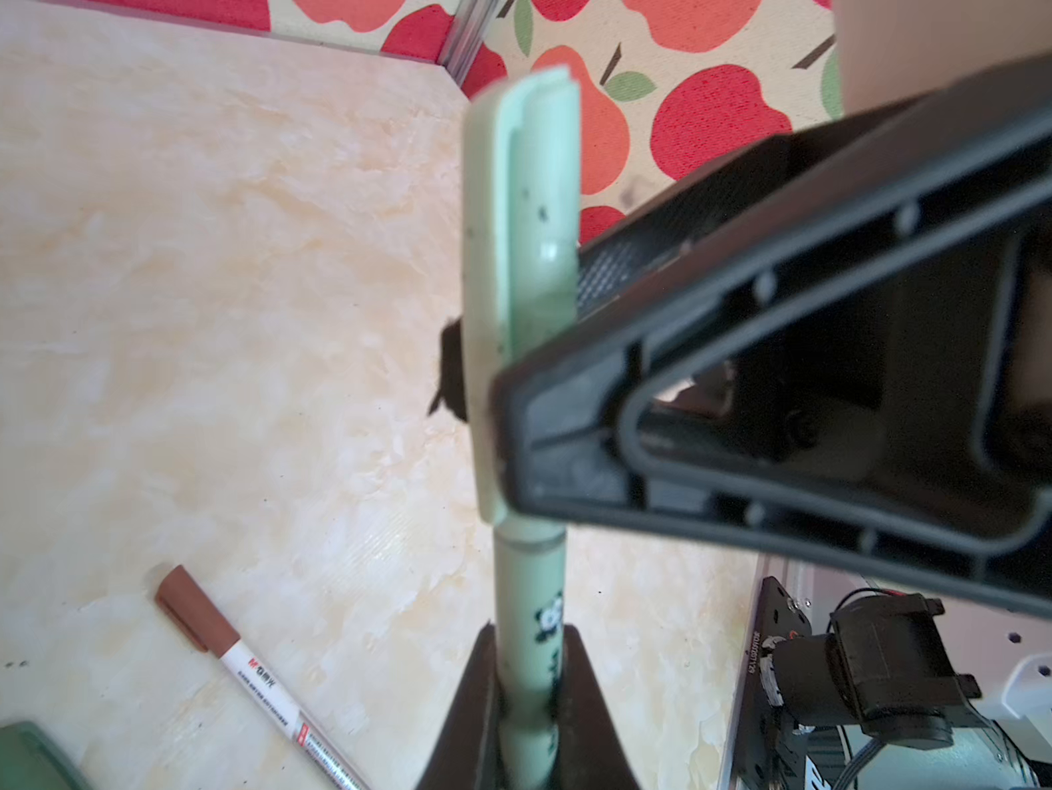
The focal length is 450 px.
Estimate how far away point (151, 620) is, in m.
0.197
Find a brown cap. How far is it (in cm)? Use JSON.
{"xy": [183, 600], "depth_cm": 19.9}
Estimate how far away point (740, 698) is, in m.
0.385
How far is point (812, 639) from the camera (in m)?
0.387
